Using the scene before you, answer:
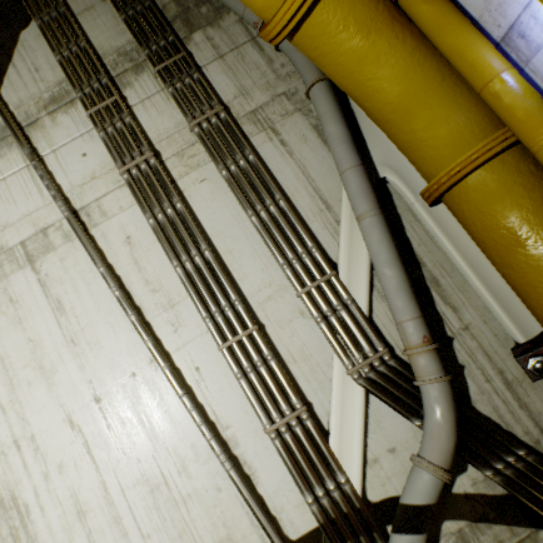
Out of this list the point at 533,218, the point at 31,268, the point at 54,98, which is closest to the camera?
the point at 533,218

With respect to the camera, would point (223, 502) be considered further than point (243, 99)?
No

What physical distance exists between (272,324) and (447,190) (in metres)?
1.93

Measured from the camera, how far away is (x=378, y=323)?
3.99 m

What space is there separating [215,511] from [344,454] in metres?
1.26

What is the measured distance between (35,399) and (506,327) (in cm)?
453

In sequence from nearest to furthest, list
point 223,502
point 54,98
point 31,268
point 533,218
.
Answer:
1. point 533,218
2. point 223,502
3. point 31,268
4. point 54,98

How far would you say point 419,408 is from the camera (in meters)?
3.68

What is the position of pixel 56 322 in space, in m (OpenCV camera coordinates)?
(-2.22, 0.52, 3.86)

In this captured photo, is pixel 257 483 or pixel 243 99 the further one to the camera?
pixel 243 99

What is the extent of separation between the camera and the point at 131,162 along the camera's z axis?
414cm

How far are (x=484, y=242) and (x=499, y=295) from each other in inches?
26.6

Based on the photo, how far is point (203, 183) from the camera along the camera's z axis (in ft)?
14.0

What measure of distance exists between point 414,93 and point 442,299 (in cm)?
188

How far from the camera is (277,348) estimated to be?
3.89 metres

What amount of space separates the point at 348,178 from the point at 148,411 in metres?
2.94

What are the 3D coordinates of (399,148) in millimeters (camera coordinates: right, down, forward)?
(1148, -1134, 3890)

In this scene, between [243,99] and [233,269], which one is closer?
[233,269]

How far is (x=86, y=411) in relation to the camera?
3.68 m

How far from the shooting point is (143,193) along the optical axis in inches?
161

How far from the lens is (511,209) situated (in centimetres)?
339

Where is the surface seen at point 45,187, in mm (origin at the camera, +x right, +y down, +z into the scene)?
(-2460, -917, 4069)

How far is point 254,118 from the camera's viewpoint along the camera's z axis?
14.7 feet
